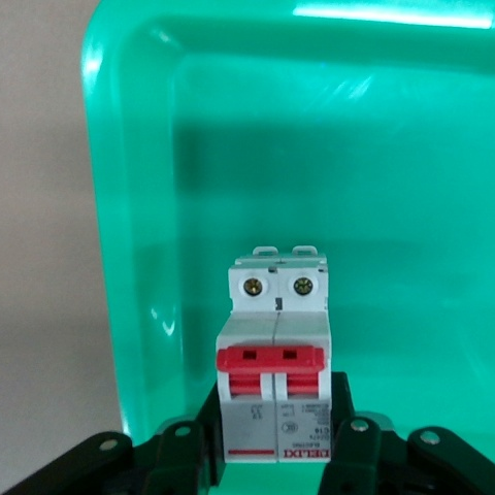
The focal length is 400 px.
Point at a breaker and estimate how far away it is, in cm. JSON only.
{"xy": [274, 339], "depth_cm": 12.8}
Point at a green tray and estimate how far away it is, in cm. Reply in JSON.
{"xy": [441, 143], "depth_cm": 17.9}
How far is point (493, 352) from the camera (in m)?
0.216
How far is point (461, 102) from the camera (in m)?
0.172
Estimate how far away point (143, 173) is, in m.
0.173
